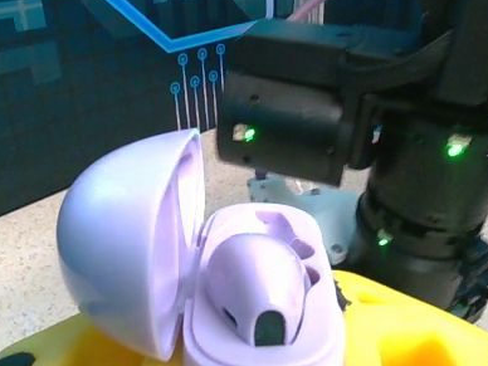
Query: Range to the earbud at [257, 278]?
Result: About 5.7 centimeters
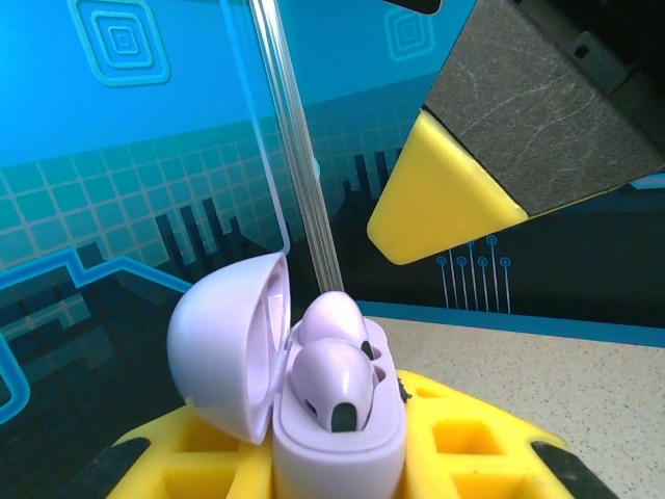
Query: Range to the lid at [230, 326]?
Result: About 5.6 centimeters
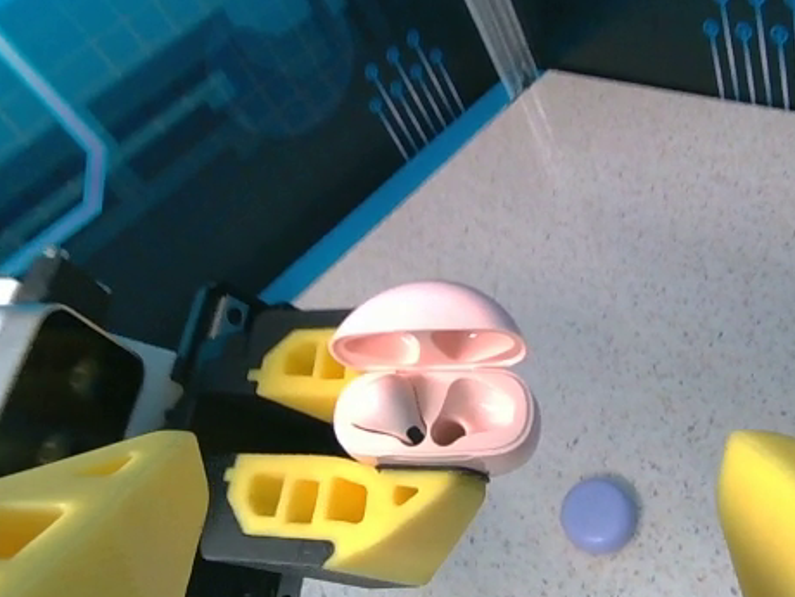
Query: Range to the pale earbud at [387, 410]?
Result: About 15.9 centimeters
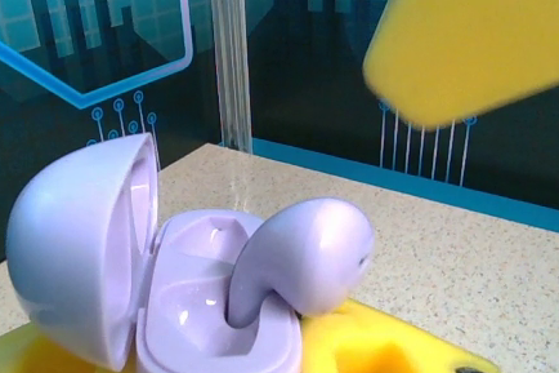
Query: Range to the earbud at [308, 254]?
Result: About 6.0 centimeters
